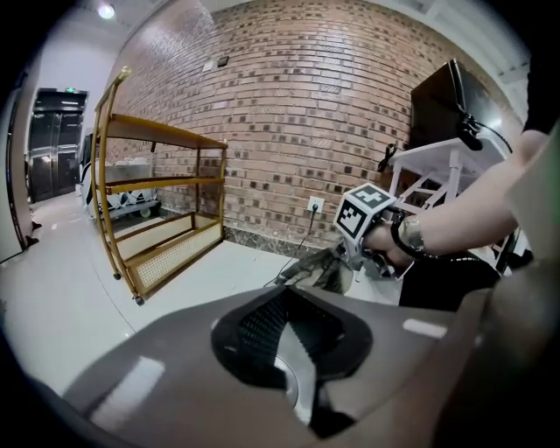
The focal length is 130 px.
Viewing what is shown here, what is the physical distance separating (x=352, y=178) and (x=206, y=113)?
1.124 meters

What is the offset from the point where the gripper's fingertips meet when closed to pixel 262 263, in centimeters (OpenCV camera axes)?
(-14.0, 21.1, 68.3)

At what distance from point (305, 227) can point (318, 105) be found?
2.503ft

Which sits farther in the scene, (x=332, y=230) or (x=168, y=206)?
(x=168, y=206)

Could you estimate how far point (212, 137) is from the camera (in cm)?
79.3

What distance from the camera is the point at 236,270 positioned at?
2.268ft

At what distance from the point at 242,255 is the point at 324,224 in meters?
0.564

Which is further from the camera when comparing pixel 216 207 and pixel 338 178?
pixel 216 207

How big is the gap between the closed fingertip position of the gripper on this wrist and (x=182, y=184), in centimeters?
64.3

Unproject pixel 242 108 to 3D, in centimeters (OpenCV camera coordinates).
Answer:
(-26.8, -74.3, 70.0)

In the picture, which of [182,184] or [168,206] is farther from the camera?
[168,206]

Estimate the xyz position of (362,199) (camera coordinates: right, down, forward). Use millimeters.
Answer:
(126, -35, 191)

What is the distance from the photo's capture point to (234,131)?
2.477 feet

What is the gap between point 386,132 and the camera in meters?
0.580

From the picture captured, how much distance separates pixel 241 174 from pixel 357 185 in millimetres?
728

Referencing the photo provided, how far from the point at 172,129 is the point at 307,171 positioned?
2.266 ft

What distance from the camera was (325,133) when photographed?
0.664 metres

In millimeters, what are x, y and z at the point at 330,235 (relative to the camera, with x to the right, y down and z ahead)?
(303, 95, 827)

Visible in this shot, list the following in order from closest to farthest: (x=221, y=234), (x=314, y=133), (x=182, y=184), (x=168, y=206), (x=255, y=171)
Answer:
(x=182, y=184)
(x=314, y=133)
(x=255, y=171)
(x=221, y=234)
(x=168, y=206)

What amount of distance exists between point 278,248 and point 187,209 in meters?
0.855

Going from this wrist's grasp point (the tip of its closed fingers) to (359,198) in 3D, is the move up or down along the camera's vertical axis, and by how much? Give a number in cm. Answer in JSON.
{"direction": "up", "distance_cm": 9.0}

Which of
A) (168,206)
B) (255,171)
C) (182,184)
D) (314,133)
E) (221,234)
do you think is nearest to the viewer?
(182,184)

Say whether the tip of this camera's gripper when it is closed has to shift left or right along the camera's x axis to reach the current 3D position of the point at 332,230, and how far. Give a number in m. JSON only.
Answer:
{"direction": "right", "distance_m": 0.308}

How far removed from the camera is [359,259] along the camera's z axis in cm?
21.9

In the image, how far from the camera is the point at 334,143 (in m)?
0.670

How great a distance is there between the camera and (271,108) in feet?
2.207

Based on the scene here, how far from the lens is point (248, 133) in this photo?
744 millimetres
